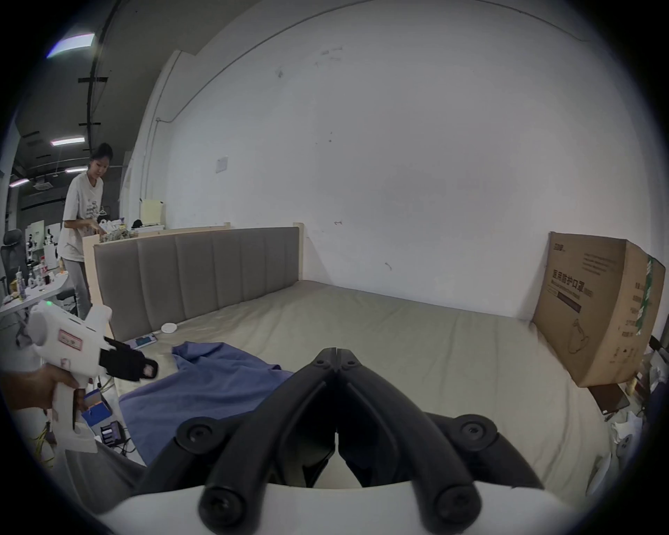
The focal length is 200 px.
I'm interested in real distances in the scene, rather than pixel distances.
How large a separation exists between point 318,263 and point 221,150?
170.1 cm

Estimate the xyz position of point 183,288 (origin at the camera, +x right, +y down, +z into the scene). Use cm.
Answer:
(-59.3, 8.2, 63.6)

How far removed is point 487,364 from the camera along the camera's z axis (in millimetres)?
469

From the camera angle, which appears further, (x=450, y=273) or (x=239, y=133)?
(x=239, y=133)

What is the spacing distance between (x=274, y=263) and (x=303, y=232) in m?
0.349

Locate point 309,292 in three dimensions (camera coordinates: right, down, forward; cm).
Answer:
(-14.1, 13.9, 111.1)

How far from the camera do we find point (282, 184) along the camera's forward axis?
1.366 m

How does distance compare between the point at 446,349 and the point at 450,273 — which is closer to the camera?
the point at 446,349

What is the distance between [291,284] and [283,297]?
26.4cm

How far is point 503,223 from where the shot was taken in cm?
75.5

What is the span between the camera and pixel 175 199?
8.207 feet

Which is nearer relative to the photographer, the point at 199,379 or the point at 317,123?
the point at 199,379

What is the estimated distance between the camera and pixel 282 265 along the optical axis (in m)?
1.173

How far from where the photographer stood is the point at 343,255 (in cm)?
123.4

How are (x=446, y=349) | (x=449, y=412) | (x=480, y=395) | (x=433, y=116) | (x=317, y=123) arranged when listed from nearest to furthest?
(x=449, y=412) < (x=480, y=395) < (x=446, y=349) < (x=433, y=116) < (x=317, y=123)

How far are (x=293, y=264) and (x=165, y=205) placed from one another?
11.923ft

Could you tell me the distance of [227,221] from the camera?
176.3 cm

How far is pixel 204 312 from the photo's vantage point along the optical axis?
28.75 inches

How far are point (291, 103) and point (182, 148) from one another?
2521 mm

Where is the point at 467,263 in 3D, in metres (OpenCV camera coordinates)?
(0.698, -0.025, 0.887)

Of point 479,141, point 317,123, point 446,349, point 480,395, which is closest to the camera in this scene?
point 480,395

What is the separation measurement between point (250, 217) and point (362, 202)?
1.011 m

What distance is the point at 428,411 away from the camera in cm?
34.1
